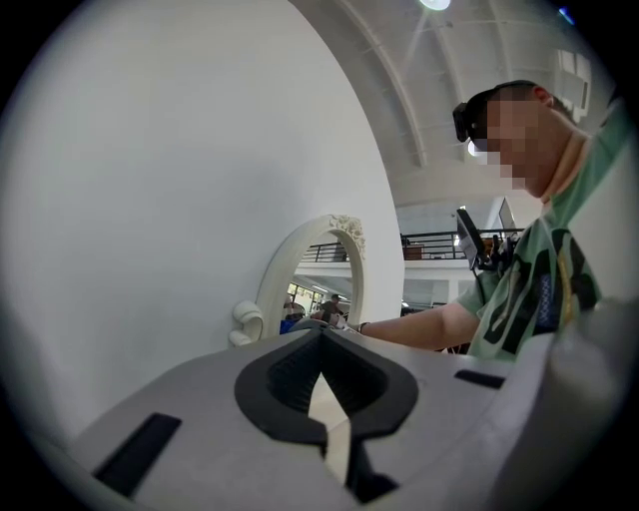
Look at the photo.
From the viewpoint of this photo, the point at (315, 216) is forty-nine centimetres away.
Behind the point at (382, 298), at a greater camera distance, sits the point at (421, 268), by two hundred twenty-nine centimetres.
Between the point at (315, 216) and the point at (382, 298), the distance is eighty-five centimetres.
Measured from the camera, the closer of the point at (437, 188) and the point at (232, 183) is the point at (232, 183).
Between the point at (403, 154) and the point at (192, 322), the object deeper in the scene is the point at (403, 154).
